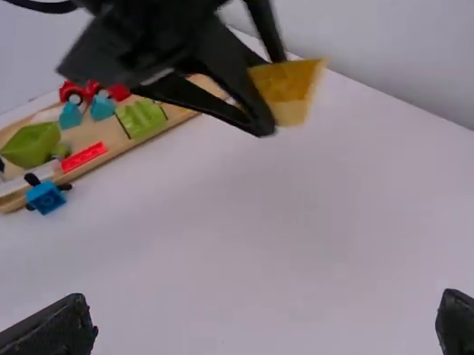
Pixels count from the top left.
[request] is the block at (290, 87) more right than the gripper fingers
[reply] Yes
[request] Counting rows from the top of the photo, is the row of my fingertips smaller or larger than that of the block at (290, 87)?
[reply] Larger
